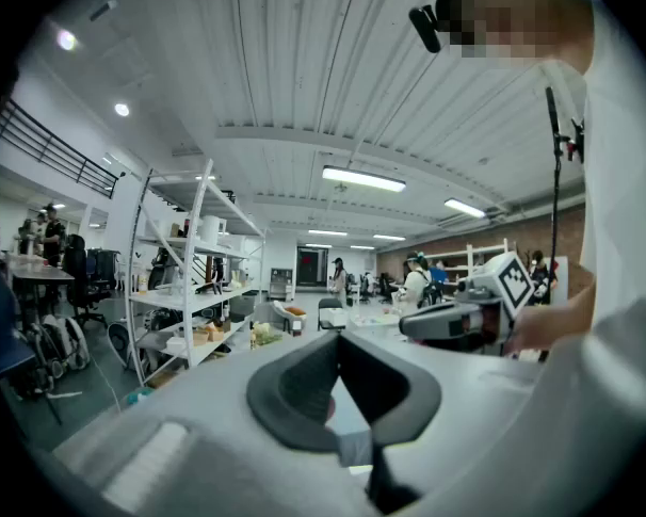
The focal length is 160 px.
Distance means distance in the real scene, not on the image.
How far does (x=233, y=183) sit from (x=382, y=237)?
13.838ft

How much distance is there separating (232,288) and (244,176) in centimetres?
207.5

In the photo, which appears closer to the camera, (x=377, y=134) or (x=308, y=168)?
(x=377, y=134)

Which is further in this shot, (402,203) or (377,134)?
(402,203)

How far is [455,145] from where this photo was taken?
54.48 inches

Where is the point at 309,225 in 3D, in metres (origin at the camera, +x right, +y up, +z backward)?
(-0.423, 1.041, -4.985)

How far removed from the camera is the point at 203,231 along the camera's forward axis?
1.158 meters

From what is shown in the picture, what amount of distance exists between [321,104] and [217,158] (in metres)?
1.465

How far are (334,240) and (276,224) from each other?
1890 mm

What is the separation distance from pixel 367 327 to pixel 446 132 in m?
2.953

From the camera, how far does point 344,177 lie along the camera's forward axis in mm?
1952

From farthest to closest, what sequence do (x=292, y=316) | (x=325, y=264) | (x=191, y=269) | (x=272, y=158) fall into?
1. (x=325, y=264)
2. (x=292, y=316)
3. (x=272, y=158)
4. (x=191, y=269)

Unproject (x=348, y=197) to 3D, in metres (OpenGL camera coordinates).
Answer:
(0.535, 1.320, -3.309)

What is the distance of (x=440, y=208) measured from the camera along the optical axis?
10.532 feet

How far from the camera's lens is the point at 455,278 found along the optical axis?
3651 mm

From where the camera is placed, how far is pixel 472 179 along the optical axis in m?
1.914

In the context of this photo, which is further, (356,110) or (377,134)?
(377,134)

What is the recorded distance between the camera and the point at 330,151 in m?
1.695

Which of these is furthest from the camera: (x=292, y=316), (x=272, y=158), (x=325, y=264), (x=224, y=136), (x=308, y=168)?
(x=325, y=264)

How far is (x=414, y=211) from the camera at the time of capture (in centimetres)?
364.7

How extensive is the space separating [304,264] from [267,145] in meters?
3.780

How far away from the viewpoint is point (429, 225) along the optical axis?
392.6cm

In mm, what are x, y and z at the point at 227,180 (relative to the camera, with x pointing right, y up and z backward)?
(-1561, 1244, -2255)
